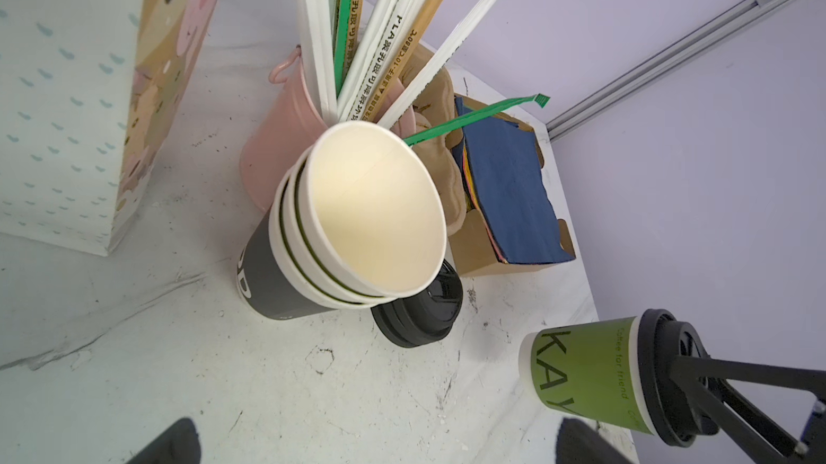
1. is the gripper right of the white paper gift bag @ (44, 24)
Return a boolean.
true
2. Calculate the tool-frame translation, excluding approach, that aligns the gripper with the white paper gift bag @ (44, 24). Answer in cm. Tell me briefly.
Shift 8.4 centimetres left and 9.2 centimetres up.
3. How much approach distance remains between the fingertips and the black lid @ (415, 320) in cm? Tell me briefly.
18.6 centimetres forward.
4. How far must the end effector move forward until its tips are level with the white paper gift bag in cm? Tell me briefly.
I'd say 3.9 centimetres.
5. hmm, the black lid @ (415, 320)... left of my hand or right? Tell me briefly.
The black lid @ (415, 320)? right.
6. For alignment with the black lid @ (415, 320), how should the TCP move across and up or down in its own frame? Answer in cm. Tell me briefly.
Move 2.7 centimetres right and 11.3 centimetres down.
